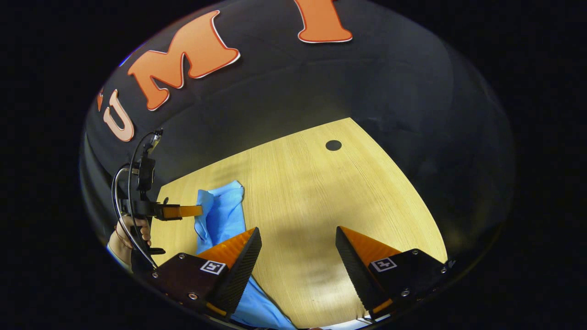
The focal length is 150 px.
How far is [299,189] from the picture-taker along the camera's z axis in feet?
1.285

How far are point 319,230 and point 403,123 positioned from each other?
20.86 inches

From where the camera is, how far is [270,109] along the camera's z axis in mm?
430

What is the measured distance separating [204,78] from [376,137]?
0.701m

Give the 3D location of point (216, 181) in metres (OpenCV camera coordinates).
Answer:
(-0.304, 0.055, 0.517)

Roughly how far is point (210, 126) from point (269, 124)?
210mm

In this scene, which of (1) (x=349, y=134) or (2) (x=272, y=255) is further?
(1) (x=349, y=134)

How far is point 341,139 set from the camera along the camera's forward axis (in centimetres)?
48.8

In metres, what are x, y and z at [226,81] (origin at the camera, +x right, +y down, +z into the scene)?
(-0.183, -0.268, 0.301)

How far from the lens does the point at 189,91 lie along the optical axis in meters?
0.279

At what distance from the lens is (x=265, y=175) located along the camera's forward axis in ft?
1.526

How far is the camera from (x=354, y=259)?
0.268ft

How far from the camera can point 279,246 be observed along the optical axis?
291 millimetres

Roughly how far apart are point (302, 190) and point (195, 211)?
294 millimetres

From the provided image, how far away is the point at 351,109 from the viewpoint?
494 millimetres

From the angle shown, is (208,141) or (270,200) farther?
(208,141)
